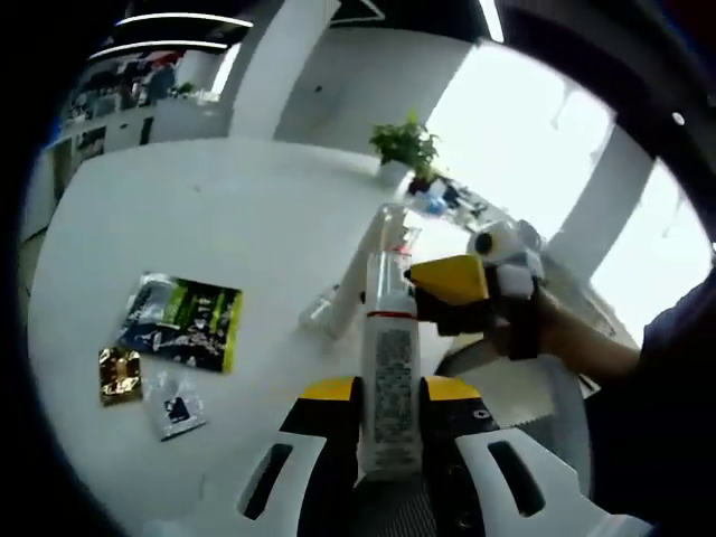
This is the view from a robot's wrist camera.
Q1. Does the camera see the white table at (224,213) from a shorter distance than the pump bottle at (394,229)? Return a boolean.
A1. false

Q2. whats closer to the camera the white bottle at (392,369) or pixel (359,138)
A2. the white bottle at (392,369)

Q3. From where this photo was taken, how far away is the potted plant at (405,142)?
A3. roughly 96.0 centimetres

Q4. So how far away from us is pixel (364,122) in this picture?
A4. roughly 229.6 centimetres

